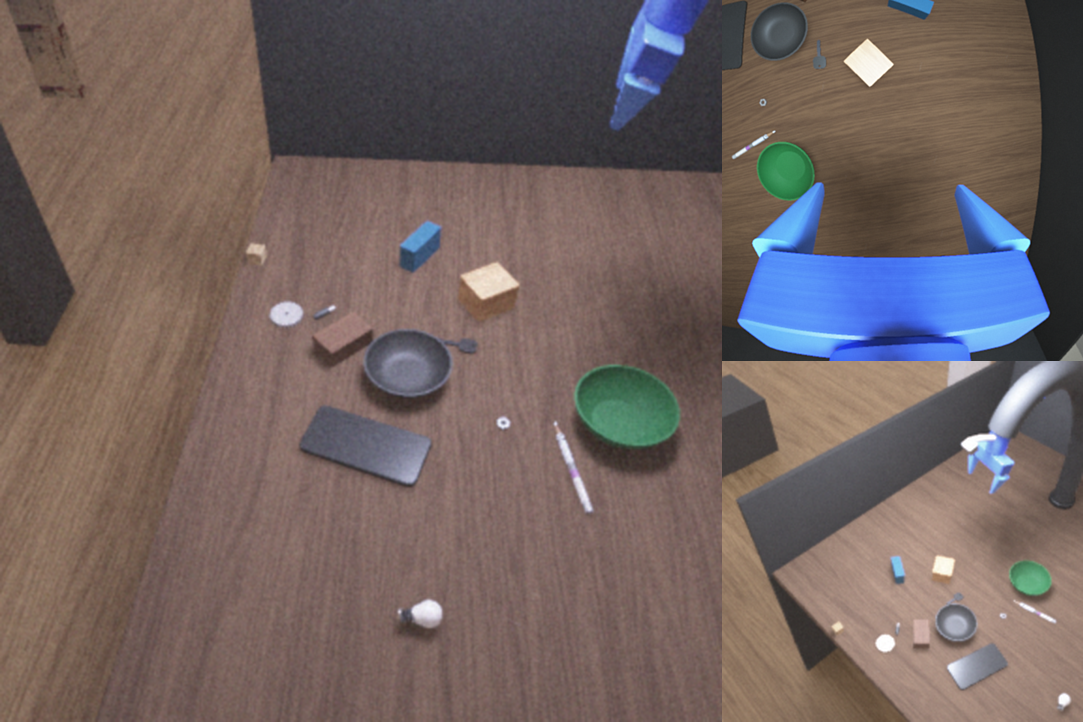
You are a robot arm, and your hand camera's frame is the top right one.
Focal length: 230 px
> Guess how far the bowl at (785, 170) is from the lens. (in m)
About 0.437 meters.
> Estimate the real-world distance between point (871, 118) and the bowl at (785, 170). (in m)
About 0.206 meters apart.
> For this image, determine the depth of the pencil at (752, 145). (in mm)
About 403 millimeters.
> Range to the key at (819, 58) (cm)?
Approximately 36.3 centimeters.
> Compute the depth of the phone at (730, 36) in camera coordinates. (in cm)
The phone at (730, 36) sits about 30.8 centimeters away.
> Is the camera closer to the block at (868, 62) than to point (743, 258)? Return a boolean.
true
